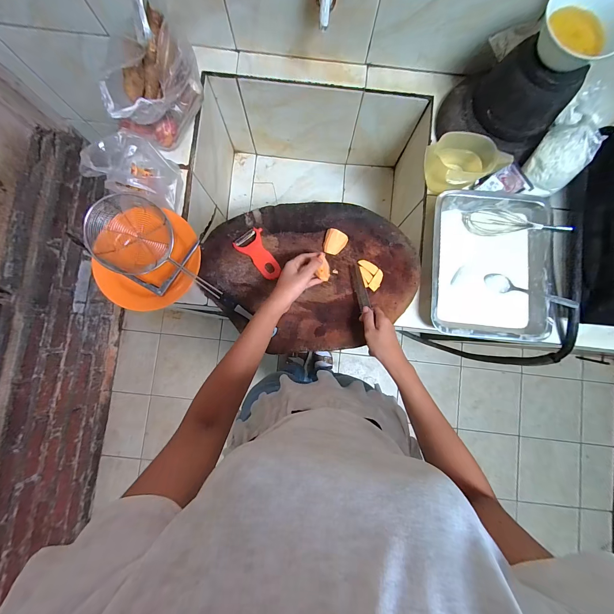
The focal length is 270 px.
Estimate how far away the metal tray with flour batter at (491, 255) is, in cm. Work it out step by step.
Opposite edges: (491, 192), (491, 339)
Physical size across the view ~ 31.5 cm
Apparent size = 339 - 192 = 147 px
Distance from the camera = focal length * physical size / apparent size = 270 * 31.5 / 147 = 57.9 cm
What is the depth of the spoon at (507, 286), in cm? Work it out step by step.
Opposite edges: (485, 275), (576, 308)
Physical size across the view ~ 20.3 cm
Apparent size = sqrt((576 - 485)**2 + (308 - 275)**2) = 97 px
Distance from the camera = focal length * physical size / apparent size = 270 * 20.3 / 97 = 56.5 cm
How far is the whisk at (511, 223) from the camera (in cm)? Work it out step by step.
Opposite edges: (464, 226), (573, 227)
Physical size across the view ~ 23.4 cm
Apparent size = sqrt((573 - 464)**2 + (227 - 226)**2) = 109 px
Distance from the camera = focal length * physical size / apparent size = 270 * 23.4 / 109 = 58.0 cm
